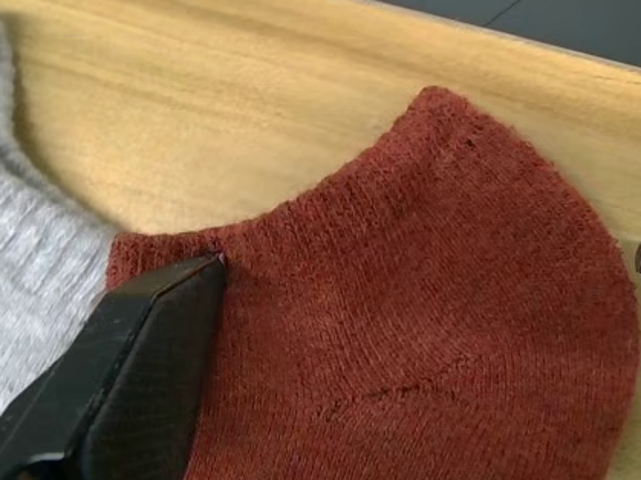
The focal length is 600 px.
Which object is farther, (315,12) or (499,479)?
(315,12)

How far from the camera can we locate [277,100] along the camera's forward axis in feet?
0.386

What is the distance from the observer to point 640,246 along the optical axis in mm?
99

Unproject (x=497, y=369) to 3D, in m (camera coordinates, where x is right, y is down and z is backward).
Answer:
(0.030, 0.022, -0.101)

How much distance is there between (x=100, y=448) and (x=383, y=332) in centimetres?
5.1

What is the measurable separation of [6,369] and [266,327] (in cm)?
4.5

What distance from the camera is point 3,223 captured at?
0.109 meters

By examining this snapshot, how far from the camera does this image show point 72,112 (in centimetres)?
11.9

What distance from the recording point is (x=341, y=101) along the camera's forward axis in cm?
11.6

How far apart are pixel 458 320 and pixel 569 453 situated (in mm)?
28

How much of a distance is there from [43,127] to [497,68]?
88mm

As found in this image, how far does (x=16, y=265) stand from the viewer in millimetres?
109

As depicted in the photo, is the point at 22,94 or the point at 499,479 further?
the point at 22,94

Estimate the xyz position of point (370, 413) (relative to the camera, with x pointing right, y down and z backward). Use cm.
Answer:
(0.8, 2.8, -9.8)

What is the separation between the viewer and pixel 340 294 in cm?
10.5

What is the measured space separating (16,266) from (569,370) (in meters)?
0.097

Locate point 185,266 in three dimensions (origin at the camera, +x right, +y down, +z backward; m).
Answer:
(-0.020, 0.004, -0.094)

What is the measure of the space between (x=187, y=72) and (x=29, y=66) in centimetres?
3.0

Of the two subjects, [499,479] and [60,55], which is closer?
[499,479]

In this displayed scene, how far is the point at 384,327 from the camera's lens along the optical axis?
10.4 cm

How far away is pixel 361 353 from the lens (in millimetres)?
102
